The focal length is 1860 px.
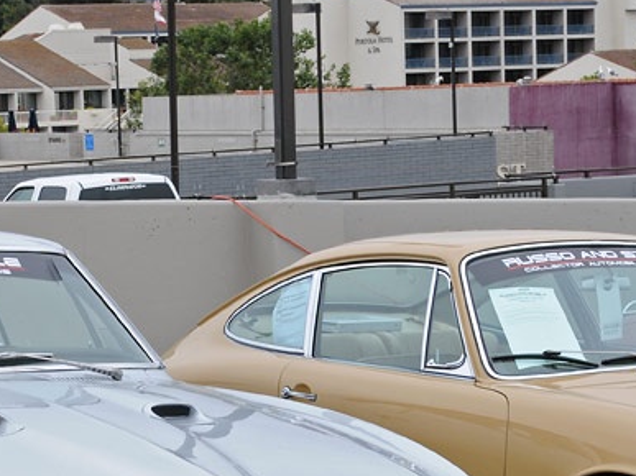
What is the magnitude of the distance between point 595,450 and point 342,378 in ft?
4.55

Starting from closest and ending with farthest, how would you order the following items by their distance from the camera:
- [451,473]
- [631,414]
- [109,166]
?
[451,473] → [631,414] → [109,166]

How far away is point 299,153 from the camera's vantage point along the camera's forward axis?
46282 millimetres

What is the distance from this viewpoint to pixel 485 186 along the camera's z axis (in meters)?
30.0

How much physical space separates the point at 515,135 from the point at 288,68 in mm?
39963

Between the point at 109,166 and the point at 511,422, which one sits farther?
the point at 109,166

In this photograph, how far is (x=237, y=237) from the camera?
12.7 metres

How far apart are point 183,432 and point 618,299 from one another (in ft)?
8.48

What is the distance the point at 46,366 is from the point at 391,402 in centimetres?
169

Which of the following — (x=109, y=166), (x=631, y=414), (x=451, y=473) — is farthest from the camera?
(x=109, y=166)

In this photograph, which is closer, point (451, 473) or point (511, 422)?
point (451, 473)

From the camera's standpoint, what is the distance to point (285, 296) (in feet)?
25.6

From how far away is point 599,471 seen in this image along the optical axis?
6.07 meters

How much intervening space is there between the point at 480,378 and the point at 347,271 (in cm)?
103

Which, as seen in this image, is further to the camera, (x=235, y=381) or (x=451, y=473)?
(x=235, y=381)

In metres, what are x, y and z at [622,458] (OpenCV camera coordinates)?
(0.97, 0.71, 6.01)

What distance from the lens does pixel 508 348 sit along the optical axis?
6.80 m

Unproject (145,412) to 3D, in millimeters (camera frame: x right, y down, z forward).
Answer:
(-475, 482, 5094)

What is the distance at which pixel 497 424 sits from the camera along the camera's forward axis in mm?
6481

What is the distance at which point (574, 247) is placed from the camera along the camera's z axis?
7.13 metres

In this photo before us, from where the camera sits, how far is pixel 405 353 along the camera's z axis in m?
7.11

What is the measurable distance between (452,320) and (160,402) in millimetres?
1965

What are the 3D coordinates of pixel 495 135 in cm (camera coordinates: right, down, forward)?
(483, -279, 5185)
